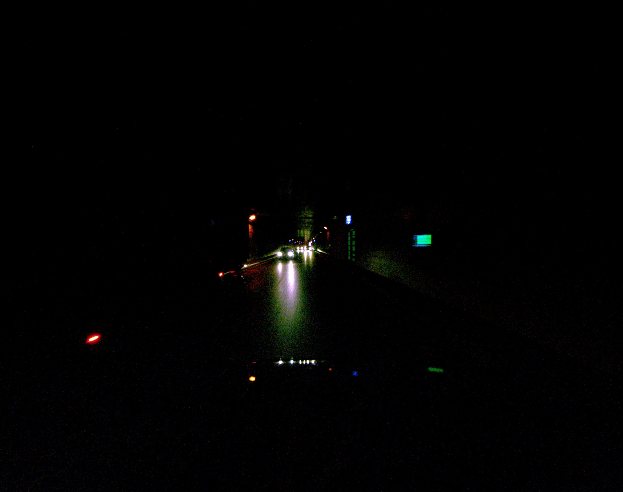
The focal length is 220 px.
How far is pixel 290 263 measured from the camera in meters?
21.1

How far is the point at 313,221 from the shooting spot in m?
26.6

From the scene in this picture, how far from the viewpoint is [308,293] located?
25.3 ft

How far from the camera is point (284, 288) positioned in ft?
28.3

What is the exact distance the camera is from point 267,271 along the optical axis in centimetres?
1449

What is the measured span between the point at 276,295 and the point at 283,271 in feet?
23.5

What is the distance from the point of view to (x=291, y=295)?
751cm

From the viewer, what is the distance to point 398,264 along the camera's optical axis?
279 inches

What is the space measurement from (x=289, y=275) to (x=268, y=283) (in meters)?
2.38

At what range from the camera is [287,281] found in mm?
10302

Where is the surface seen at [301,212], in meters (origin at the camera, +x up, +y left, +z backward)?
(3.21, 1.05, -19.82)

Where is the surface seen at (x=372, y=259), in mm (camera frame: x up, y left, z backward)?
(-496, -2756, -10037)

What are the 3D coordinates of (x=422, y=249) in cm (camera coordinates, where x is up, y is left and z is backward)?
(-1, -279, -559)

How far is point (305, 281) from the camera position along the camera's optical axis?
1003 cm
